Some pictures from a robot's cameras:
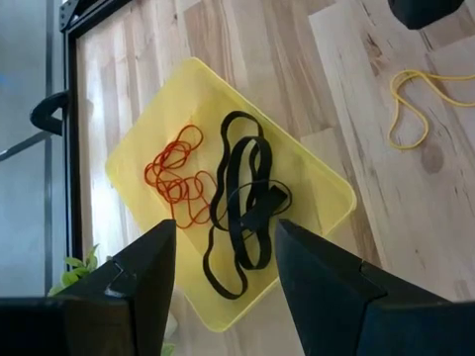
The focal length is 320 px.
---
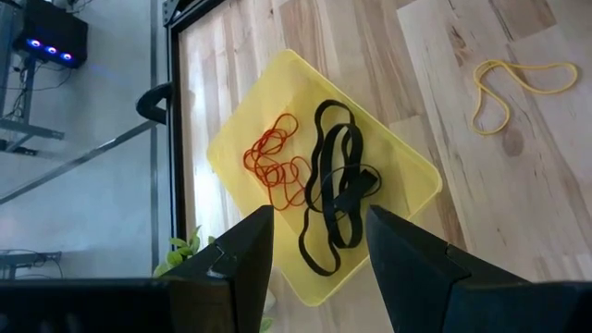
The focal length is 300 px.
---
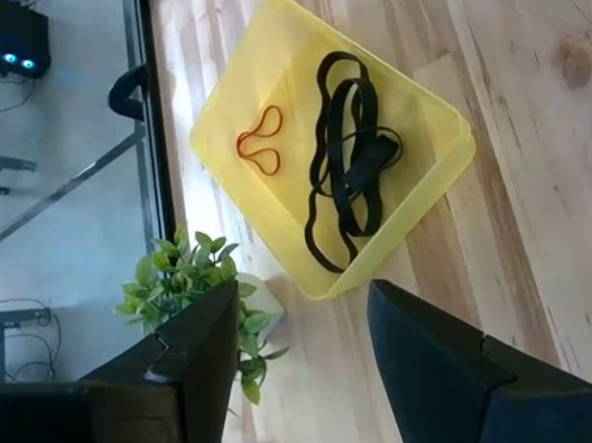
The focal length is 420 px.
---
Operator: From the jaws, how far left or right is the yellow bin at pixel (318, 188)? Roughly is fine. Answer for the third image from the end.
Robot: Right: 11 cm.
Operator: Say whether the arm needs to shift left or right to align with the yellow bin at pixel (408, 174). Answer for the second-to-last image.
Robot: Right.
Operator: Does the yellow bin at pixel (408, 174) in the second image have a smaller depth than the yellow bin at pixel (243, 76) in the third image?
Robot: Yes.
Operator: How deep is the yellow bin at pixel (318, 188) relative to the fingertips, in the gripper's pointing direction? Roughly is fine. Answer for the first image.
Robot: 22 cm.
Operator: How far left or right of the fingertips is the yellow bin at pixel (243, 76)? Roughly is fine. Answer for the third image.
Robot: Left: 4 cm.
